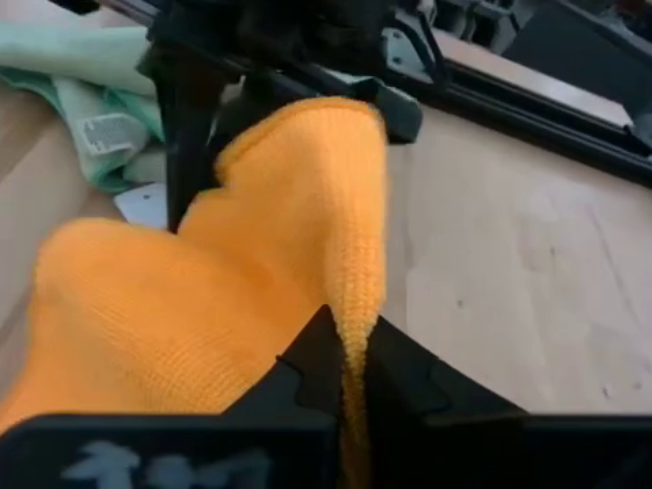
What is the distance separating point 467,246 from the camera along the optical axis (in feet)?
1.051

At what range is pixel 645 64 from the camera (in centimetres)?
157.7

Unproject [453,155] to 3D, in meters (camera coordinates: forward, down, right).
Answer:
(0.388, -0.077, 0.109)

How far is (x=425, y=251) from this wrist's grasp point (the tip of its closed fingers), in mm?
203

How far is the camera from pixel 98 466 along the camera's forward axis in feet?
0.115

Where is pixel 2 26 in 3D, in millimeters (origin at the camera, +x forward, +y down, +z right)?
(249, -131, -194)

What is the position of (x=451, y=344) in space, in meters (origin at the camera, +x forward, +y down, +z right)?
(0.260, 0.058, 0.073)

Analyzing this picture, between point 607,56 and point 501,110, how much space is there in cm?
155.7

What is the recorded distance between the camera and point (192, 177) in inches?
7.47

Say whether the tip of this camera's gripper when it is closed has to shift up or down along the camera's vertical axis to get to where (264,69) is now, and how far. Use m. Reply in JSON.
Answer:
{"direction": "up", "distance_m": 0.093}

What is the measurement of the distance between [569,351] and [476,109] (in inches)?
9.67

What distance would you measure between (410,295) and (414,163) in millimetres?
133

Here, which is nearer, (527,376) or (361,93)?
(361,93)

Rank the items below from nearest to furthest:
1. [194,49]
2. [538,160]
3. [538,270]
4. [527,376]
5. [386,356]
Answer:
[386,356], [194,49], [527,376], [538,270], [538,160]

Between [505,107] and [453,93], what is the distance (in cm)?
6.1

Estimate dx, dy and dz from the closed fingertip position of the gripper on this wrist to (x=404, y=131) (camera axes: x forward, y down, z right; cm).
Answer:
(11.0, -7.5, 3.4)

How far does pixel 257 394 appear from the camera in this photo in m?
0.062

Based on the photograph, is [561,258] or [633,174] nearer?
[561,258]

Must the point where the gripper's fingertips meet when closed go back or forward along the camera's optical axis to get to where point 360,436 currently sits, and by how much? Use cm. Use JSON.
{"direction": "back", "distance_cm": 2.6}

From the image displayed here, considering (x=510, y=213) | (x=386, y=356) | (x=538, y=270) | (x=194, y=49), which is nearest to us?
(x=386, y=356)

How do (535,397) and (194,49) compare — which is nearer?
(194,49)

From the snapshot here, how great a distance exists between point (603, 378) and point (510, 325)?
6.7 cm

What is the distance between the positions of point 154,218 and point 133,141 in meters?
0.043

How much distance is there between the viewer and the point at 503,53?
1.784 meters

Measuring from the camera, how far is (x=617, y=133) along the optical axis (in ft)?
1.607

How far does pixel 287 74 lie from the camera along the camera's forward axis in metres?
0.192

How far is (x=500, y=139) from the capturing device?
17.16 inches
